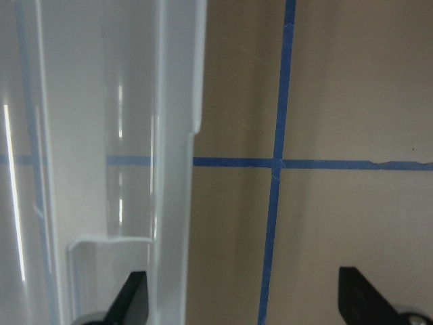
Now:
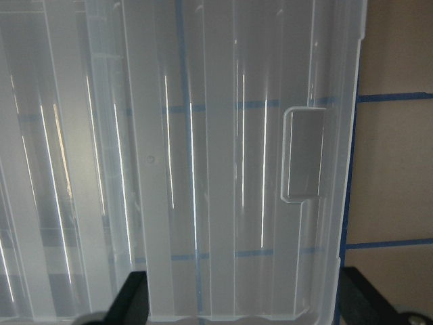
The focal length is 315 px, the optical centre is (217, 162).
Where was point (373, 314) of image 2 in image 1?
on the gripper
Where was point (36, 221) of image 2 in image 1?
out of view
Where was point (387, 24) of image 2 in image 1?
[324, 70]
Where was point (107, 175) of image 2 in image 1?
out of view
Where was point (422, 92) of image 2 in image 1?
[366, 161]
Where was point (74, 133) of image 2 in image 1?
out of view
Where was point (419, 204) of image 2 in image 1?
hidden
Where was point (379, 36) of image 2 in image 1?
[313, 85]
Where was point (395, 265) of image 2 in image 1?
out of view
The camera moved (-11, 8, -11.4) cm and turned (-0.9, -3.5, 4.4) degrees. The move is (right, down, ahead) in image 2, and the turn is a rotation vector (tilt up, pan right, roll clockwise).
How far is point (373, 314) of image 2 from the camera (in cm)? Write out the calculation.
Match in image 1: it moves with the camera, so can't triangulate
Estimated depth ≈ 11.3 cm
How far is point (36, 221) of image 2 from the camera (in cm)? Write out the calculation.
Match in image 1: out of view, so can't triangulate
Estimated depth ≈ 41.1 cm
